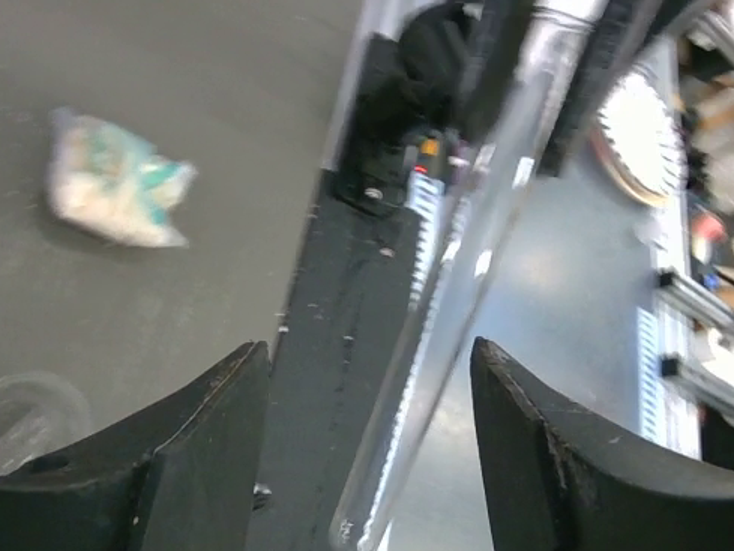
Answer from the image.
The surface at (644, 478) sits 0.065 m from the camera.
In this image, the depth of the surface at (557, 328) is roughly 0.642 m.
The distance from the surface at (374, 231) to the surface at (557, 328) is 0.253 m.
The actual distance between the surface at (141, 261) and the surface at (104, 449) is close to 0.341 m.
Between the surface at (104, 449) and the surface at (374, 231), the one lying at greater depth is the surface at (374, 231).
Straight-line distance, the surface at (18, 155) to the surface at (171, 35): 0.160 m.
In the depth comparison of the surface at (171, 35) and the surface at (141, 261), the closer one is the surface at (141, 261).
